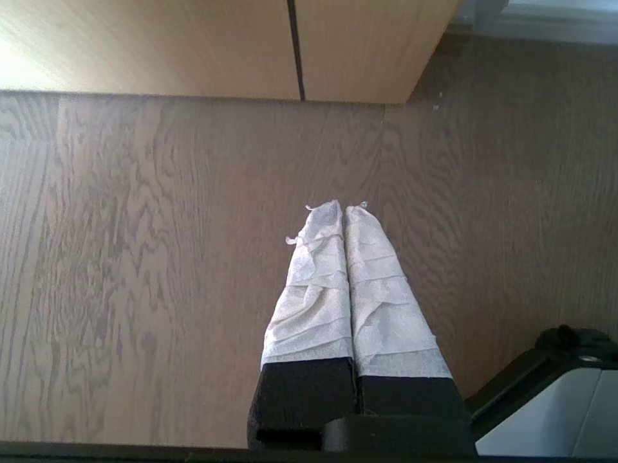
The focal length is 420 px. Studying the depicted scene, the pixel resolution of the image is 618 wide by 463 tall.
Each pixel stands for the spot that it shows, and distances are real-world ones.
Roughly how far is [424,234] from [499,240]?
0.111 metres

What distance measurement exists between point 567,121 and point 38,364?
0.886 metres

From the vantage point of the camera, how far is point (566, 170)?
24.87 inches

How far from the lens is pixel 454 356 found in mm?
614

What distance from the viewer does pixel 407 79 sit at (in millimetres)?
542

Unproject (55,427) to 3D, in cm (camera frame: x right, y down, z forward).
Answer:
(-38.5, 29.8, 61.6)

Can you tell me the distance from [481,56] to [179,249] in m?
0.549

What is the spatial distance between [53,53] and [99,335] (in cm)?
39.7

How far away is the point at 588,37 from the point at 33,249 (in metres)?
0.904

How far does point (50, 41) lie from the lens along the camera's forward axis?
19.13 inches

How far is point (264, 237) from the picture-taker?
633mm

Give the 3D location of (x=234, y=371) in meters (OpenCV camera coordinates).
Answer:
(-0.111, 0.209, 0.616)

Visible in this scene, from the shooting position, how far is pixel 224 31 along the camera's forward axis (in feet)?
1.484

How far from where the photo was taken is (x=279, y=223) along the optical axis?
0.635 metres

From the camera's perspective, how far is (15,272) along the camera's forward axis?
2.087 ft

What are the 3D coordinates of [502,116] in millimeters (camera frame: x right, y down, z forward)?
(293, -174, 640)

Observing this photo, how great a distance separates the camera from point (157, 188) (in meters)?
0.641

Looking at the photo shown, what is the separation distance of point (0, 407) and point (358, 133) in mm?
691
